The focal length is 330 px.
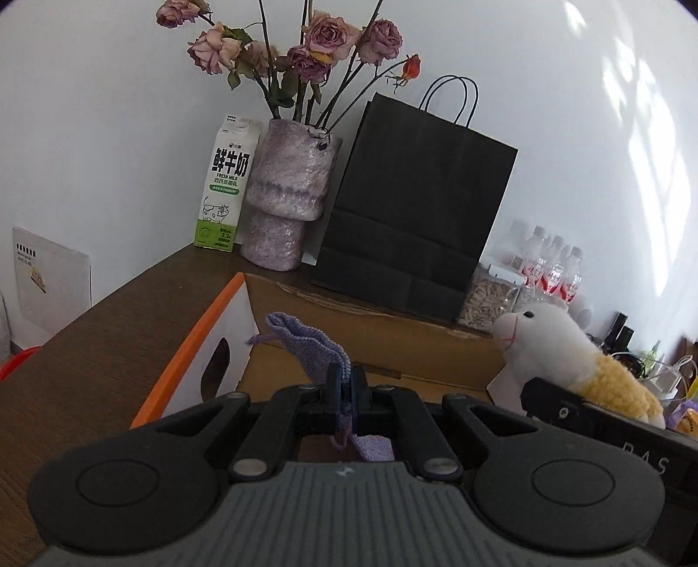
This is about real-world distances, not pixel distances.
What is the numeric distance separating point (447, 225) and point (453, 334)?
22.2 cm

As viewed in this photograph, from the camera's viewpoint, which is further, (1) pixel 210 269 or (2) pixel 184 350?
(1) pixel 210 269

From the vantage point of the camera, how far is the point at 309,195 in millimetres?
484

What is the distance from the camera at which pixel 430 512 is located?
4.5cm

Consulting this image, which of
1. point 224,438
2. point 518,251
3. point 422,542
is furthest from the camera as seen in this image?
point 518,251

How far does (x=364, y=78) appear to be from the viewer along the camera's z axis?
1.621 feet

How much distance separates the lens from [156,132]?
53.5 centimetres

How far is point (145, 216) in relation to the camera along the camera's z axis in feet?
1.977

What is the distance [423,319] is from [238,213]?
0.361 m

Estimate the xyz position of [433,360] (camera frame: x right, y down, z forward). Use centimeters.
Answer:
(9.7, 7.7, 35.1)

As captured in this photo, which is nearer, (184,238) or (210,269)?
(210,269)

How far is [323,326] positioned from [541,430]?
10.69 inches

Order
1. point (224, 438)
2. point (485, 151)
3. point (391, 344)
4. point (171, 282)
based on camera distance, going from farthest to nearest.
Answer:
1. point (485, 151)
2. point (171, 282)
3. point (391, 344)
4. point (224, 438)

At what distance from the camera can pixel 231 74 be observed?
359 millimetres

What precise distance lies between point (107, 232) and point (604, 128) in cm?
119.2

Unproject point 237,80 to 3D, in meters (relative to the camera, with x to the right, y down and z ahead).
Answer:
(-0.156, -0.301, 0.372)

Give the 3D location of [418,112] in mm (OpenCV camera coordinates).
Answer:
(113, -283, 450)

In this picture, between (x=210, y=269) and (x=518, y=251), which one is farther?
(x=518, y=251)

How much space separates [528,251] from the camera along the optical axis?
0.583 m

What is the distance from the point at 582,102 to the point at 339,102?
0.541 m

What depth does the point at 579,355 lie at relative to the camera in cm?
13.3

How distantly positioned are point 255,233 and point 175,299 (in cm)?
20.0

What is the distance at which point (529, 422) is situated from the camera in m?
0.074
